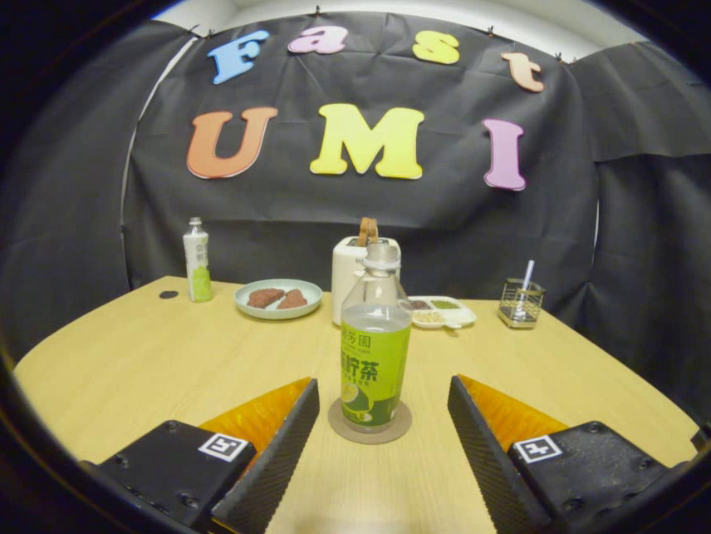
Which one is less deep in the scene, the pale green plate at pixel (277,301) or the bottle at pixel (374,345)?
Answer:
The bottle.
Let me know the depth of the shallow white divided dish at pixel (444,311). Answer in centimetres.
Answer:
53 centimetres.
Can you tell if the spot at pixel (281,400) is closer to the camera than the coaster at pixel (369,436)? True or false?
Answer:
True.
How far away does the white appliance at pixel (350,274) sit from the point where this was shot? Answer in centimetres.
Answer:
45 centimetres.
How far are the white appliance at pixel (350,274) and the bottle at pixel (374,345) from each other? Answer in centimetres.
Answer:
25 centimetres.
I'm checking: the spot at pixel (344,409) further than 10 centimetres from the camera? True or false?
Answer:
True.
